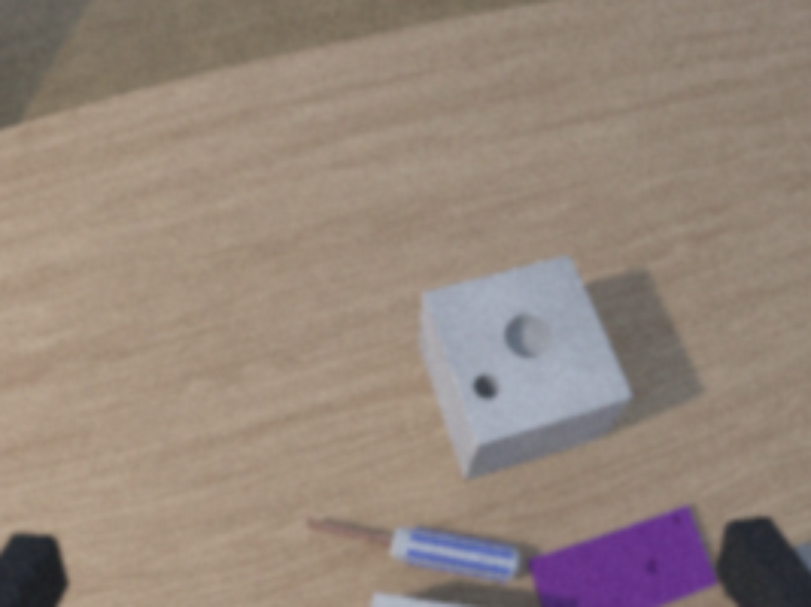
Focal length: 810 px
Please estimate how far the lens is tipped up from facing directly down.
28 degrees
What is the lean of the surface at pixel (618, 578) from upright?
90 degrees
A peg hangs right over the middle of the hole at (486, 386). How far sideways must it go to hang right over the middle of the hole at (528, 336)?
0.04 meters
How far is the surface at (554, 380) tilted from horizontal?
0 degrees
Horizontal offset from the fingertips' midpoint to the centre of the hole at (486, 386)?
0.17 meters
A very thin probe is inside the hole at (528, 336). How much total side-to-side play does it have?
0.03 meters
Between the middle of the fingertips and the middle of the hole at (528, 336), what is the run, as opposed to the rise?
0.21 meters
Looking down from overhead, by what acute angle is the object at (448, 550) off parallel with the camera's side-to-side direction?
12 degrees
